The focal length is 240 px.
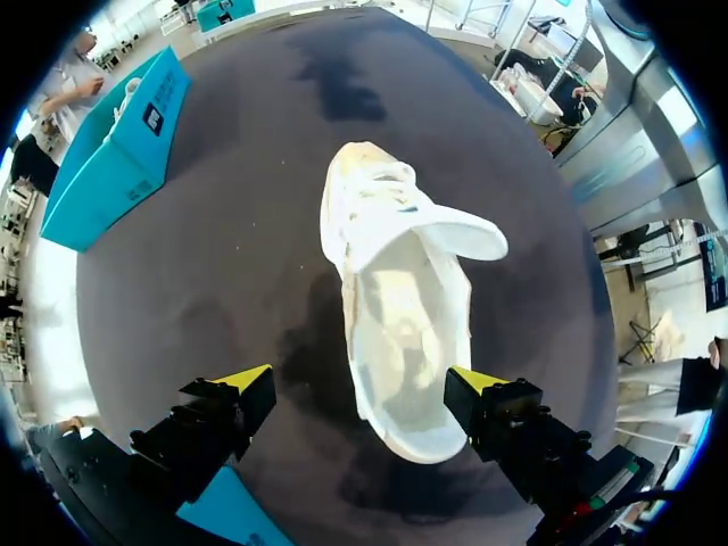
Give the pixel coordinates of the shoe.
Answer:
(400, 308)

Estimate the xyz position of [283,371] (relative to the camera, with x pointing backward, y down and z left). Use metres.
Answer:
(-0.224, 0.095, 0.080)

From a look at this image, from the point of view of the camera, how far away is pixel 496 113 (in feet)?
1.018

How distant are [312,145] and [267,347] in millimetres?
251

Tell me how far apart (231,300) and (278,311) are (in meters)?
0.057

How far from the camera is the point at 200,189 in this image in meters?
0.257

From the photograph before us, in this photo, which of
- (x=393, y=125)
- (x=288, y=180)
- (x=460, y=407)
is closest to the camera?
(x=460, y=407)

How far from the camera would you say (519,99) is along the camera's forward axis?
1285 millimetres

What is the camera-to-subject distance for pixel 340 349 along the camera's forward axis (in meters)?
0.231

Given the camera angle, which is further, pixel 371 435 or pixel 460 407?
pixel 371 435

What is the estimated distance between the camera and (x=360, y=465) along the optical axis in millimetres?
207

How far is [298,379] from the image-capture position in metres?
0.223

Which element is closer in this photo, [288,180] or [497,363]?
[497,363]

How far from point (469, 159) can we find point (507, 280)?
17.2 cm

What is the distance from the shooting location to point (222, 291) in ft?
0.772

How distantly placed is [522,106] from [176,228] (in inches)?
93.26

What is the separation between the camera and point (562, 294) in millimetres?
253

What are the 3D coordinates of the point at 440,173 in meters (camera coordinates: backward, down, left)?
(-0.274, -0.133, -0.100)
